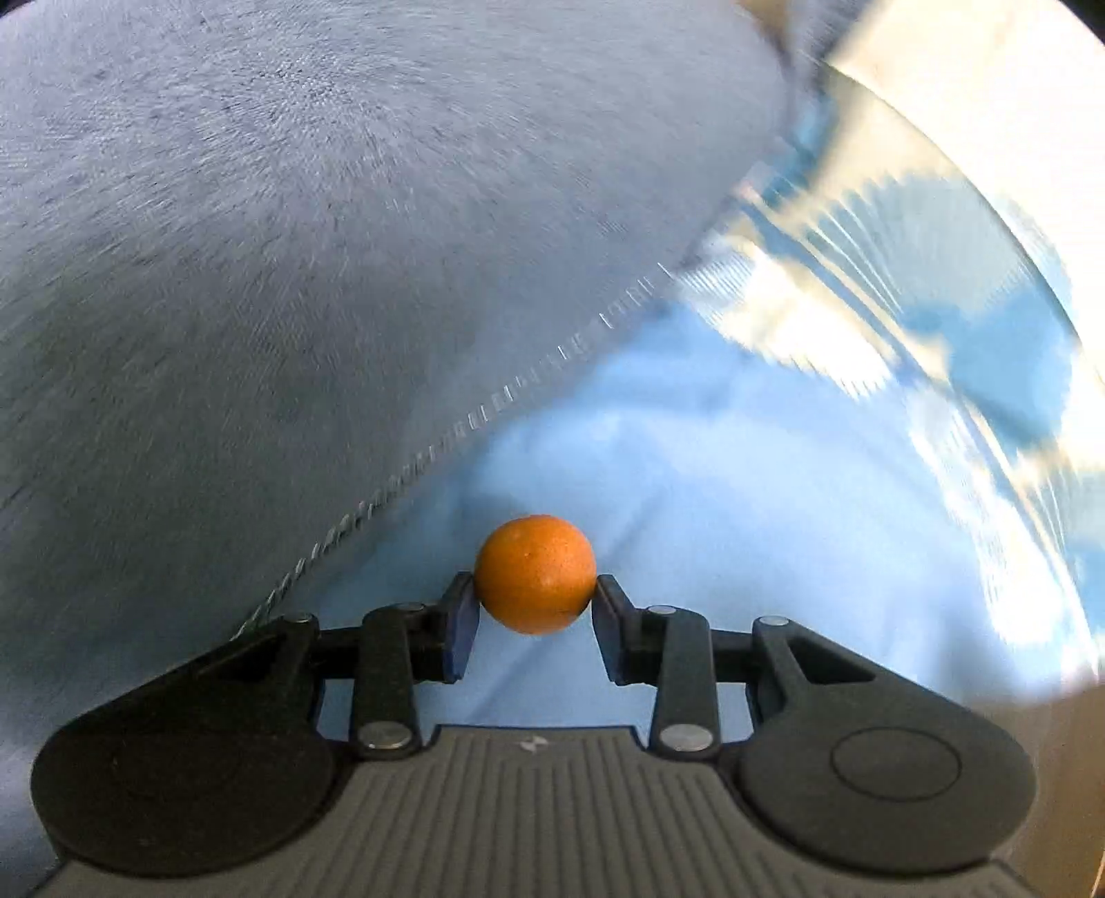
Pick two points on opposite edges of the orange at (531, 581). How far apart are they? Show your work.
Actual size ~ 3.4 cm
Endpoints: (509, 626), (562, 520)
Size in pixels = sqrt((562 - 509)**2 + (626 - 520)**2) = 119 px
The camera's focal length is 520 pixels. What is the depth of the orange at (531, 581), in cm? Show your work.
Depth = focal length * actual size / size in pixels = 520 * 3.4 / 119 = 14.9 cm
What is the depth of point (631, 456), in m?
0.250
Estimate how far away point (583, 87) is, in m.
0.120
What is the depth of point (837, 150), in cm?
27.8
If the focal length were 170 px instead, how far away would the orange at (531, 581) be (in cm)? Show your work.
Depth = focal length * actual size / size in pixels = 170 * 3.4 / 119 = 4.9 cm
